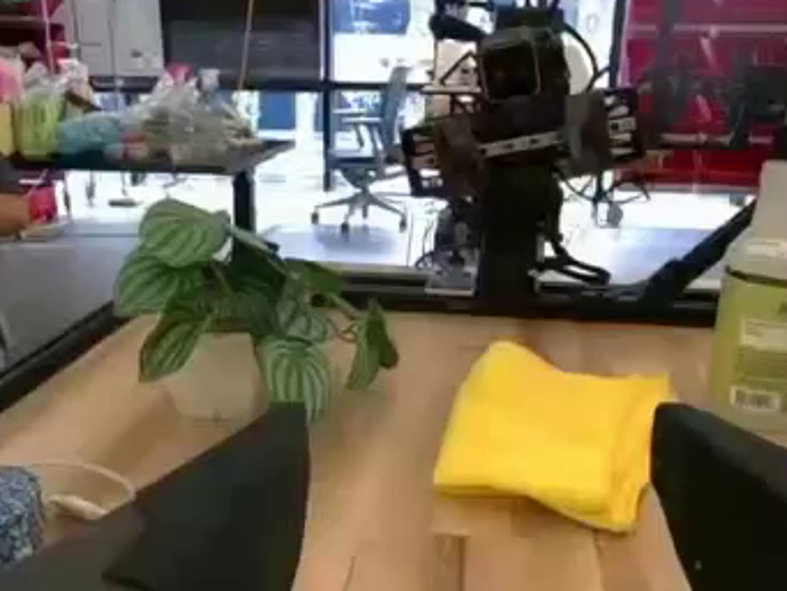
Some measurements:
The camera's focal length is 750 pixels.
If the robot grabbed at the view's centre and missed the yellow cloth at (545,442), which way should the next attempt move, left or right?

right

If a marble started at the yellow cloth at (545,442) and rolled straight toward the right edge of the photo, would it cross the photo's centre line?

no

